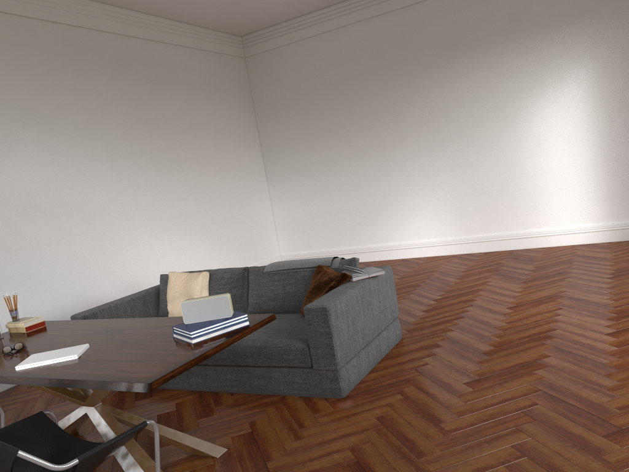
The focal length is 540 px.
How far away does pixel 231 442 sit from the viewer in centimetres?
330

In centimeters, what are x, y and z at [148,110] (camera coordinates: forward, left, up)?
(717, 219, 181)

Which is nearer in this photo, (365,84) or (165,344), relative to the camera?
(165,344)

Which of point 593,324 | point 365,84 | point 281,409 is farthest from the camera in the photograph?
point 365,84

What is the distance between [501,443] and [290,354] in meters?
1.53

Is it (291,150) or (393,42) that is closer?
(393,42)

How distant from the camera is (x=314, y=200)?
9106mm

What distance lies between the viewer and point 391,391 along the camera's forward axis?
364cm

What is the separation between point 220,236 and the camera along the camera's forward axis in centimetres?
823

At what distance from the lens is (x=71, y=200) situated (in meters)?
6.04

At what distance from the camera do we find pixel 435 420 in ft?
10.3

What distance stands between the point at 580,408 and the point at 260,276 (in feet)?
9.20

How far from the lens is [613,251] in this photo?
658 centimetres

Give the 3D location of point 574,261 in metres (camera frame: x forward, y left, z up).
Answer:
(6.41, -3.06, -0.16)

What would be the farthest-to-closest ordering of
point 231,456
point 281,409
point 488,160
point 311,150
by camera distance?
point 311,150, point 488,160, point 281,409, point 231,456

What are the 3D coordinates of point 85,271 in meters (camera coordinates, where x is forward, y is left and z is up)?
(6.11, 2.57, -0.26)

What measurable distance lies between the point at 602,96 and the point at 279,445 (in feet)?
20.2

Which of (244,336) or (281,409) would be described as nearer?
(244,336)

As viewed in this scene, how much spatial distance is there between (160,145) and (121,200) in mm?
1050

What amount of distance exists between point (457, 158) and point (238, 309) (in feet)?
14.4

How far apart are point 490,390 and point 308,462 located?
126 cm

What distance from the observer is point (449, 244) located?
8152 millimetres

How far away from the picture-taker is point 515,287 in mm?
5701
